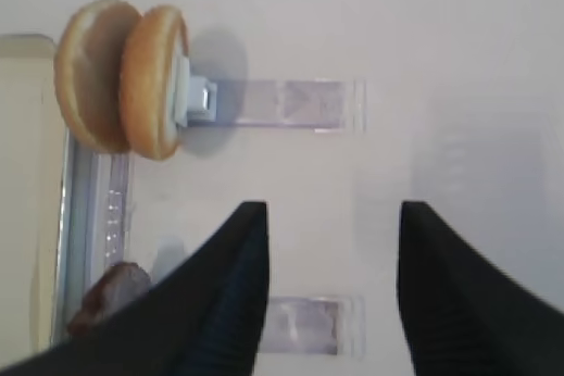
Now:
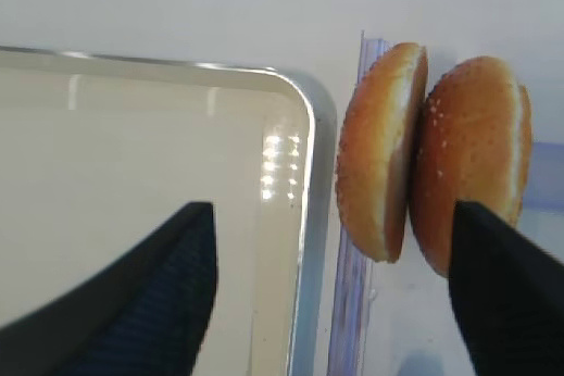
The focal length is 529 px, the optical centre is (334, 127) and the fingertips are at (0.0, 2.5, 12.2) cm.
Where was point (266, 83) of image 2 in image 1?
[42, 47]
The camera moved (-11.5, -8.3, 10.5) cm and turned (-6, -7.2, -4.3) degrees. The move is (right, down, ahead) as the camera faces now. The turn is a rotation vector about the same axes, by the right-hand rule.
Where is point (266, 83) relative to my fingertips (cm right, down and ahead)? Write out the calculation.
In image 1: (42, 47)
Lens distortion: small
Corrected for the turn = (42, 47) rotated by (6, 7.2, 4.3) degrees = (126, -23)
Disparity in x = 126 - 266 = -140 px
Pixels from centre = 126 - 334 = -208 px
Depth = (focal length * move right - pixels from centre * move ahead) / disparity = (529 * (-11.5) - (-208) * 10.5) / (-140) = (-6083.5 - (-2184)) / (-140) = -3899.5 / (-140) = 27.9 cm
Right of the camera = (x - centre x) * depth / focal length = (266 - 334) * 27.9 / 529 = -3.6 cm
Down from the camera = (y - centre y) * depth / focal length = (83 - 127) * 27.9 / 529 = -2.3 cm
Offset = (right, down, depth) - fingertips = (-3.6, -2.3, 27.9) - (0.0, 2.5, 12.2) = (-3.6, -4.8, 15.7) cm
Between the fingers? no
